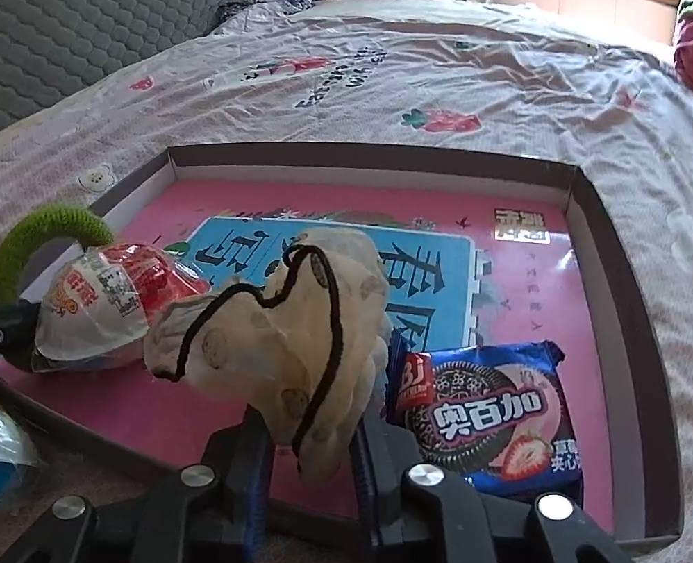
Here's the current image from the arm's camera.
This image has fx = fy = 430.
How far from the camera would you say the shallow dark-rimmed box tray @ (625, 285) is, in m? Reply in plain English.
The depth is 0.155 m.
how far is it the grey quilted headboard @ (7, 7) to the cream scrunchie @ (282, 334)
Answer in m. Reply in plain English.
Around 0.909 m, point to point.
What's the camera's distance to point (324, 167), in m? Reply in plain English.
About 0.281 m from the camera.
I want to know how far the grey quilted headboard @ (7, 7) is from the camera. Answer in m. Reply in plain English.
Roughly 0.487 m from the viewpoint.
